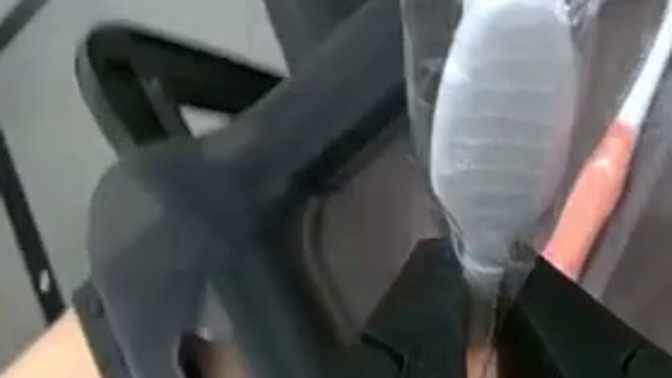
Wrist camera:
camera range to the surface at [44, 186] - 166.7 cm
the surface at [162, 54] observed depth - 28.0 cm
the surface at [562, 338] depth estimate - 7.5 cm
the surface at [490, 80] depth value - 8.7 cm
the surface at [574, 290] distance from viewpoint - 8.6 cm
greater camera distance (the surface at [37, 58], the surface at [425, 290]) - the surface at [37, 58]
